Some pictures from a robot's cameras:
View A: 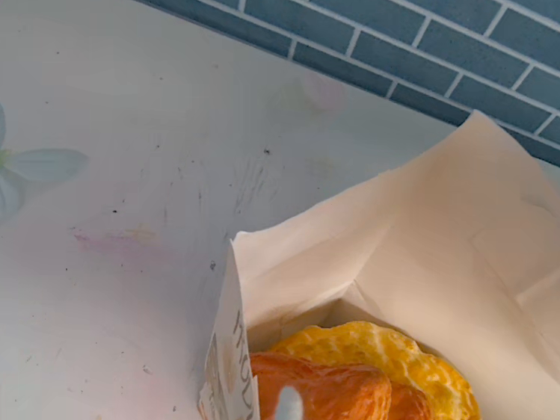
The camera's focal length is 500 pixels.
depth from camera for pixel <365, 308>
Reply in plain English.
The range from the camera to pixel <365, 308> is 28 cm.

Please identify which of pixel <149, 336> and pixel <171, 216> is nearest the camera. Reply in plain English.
In the depth comparison of pixel <149, 336> and pixel <171, 216>, the closer one is pixel <149, 336>.

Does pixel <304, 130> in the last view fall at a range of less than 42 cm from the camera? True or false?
false

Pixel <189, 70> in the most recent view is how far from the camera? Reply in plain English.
The distance from the camera to pixel <189, 70> in the most recent view is 56 cm.

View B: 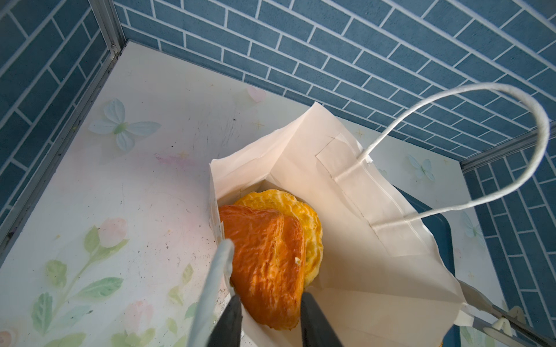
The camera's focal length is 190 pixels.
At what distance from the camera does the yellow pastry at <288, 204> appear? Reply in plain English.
The depth of the yellow pastry at <288, 204> is 24 cm.

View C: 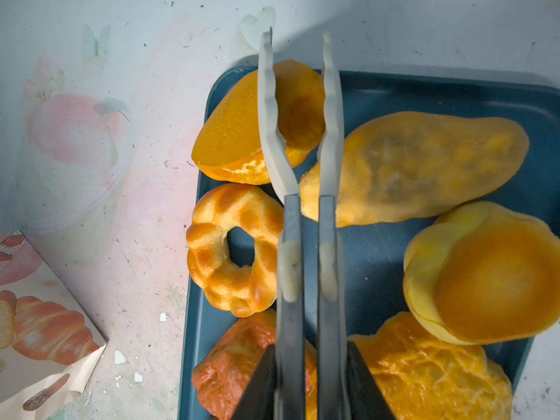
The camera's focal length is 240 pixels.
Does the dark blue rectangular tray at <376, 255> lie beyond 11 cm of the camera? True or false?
true

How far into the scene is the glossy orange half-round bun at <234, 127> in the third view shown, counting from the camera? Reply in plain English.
Relative to the camera, the glossy orange half-round bun at <234, 127> in the third view shown sits at a depth of 16 cm.

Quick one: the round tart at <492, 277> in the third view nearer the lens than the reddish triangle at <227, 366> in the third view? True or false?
true

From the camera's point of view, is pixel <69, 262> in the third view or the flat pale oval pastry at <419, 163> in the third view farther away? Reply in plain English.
Comparing pixel <69, 262> in the third view and the flat pale oval pastry at <419, 163> in the third view, the more distant object is pixel <69, 262> in the third view.

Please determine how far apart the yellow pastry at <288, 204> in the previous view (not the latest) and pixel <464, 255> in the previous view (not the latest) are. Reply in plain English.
Measured in 3D, the distance from the yellow pastry at <288, 204> in the previous view (not the latest) to pixel <464, 255> in the previous view (not the latest) is 66 cm.

